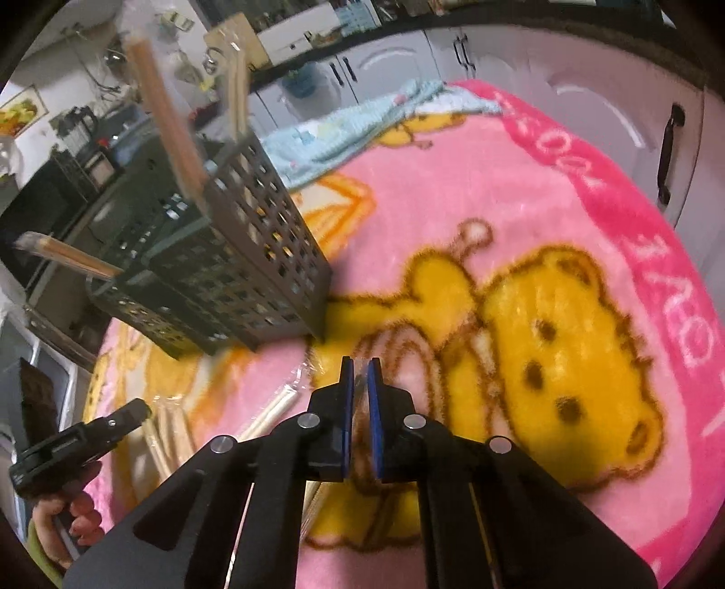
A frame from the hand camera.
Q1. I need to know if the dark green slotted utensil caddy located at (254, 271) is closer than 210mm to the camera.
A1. Yes

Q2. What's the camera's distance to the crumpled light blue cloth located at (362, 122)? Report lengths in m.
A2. 0.342m

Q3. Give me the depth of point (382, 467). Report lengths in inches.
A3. 2.6in

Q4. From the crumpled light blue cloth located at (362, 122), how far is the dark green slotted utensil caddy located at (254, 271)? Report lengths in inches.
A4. 12.8in

